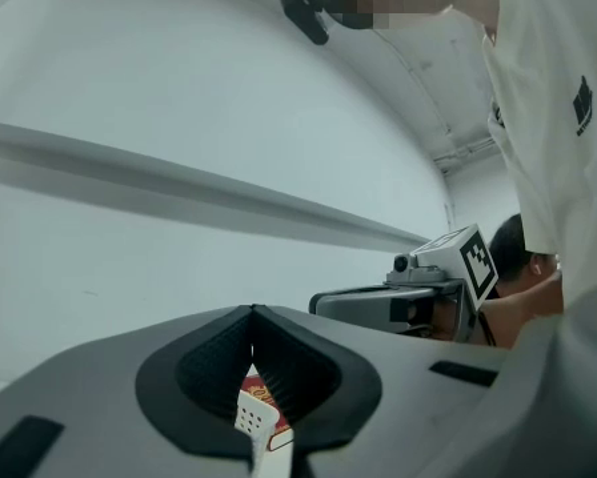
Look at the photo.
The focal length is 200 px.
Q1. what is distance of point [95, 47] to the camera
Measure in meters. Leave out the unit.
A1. 0.281

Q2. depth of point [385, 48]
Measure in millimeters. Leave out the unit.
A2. 1535

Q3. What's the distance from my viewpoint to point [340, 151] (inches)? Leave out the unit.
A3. 45.7

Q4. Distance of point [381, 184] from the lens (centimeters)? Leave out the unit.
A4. 148.1

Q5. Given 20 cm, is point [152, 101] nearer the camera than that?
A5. No

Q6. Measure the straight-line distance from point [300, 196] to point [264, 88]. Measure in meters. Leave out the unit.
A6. 0.588

